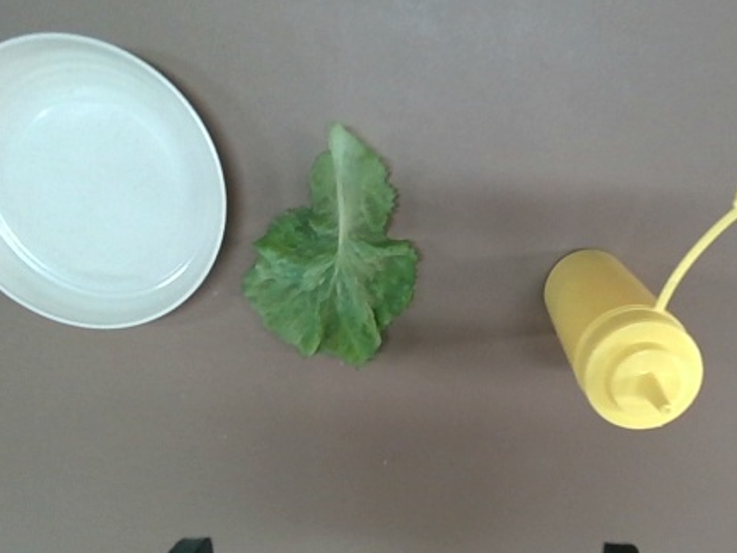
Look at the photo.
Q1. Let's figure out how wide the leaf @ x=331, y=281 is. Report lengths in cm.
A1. 11 cm

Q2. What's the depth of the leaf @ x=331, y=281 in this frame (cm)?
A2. 47 cm

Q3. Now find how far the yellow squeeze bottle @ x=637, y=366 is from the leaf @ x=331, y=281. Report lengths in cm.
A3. 24 cm

